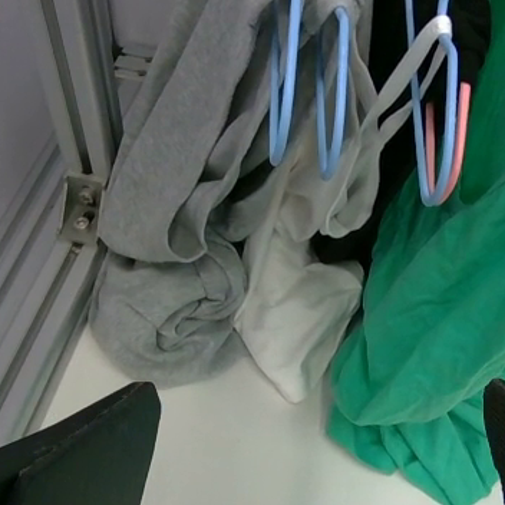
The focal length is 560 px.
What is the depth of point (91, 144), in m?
0.424
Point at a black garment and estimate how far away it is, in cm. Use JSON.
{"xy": [469, 6], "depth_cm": 22.2}
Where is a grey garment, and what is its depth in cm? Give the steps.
Position in the image: (159, 317)
Edge pixels: (92, 329), (243, 299)
Span in the image = sqrt((243 - 92)**2 + (329 - 299)**2) = 154 px
Actual span ~ 12.1 cm
Depth = focal length * actual span / span in the image = 560 * 12.1 / 154 = 44.0 cm
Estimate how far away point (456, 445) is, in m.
0.433
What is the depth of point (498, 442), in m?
0.137
